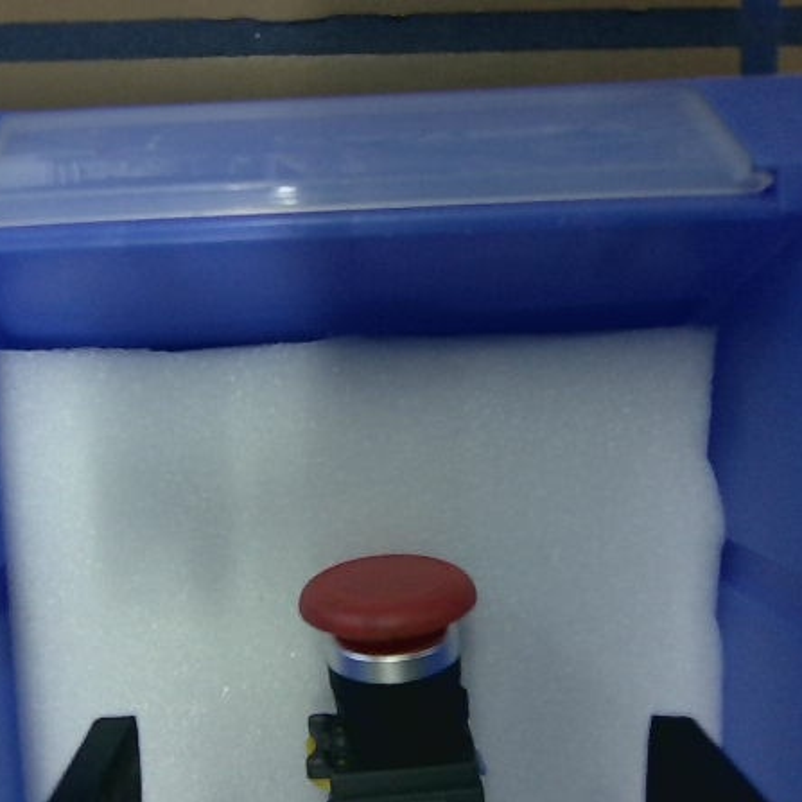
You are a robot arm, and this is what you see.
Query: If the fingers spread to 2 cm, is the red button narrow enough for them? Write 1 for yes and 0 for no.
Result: 0
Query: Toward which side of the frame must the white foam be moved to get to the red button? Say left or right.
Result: Right.
